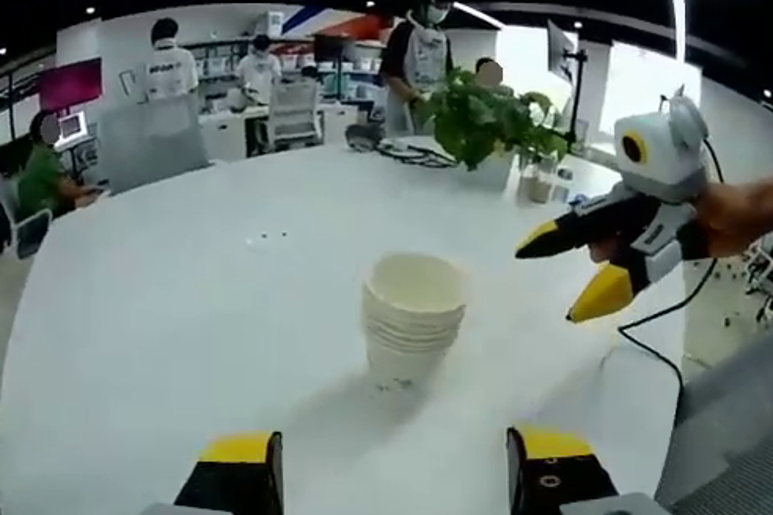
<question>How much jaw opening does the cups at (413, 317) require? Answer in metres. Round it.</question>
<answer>0.07</answer>
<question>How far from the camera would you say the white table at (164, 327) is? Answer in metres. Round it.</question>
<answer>0.32</answer>
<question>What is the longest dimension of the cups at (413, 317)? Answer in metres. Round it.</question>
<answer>0.10</answer>
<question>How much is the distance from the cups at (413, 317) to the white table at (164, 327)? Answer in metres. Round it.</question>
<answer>0.30</answer>
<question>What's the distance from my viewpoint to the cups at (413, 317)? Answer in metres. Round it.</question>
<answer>0.20</answer>
